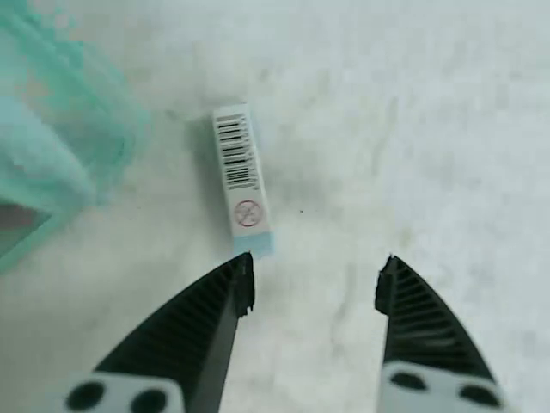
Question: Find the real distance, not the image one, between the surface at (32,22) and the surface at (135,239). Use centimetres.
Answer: around 10.5 cm

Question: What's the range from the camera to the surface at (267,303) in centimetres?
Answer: around 16.5 cm

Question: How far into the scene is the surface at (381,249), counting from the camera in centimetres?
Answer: around 16.6 cm

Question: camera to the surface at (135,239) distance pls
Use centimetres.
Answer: around 16.5 cm

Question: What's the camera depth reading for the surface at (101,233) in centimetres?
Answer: around 16.5 cm

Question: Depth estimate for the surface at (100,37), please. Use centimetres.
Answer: around 16.8 cm

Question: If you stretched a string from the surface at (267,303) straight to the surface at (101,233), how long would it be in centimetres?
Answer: around 7.6 cm

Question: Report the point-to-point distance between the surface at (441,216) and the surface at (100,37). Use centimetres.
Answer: around 16.6 cm

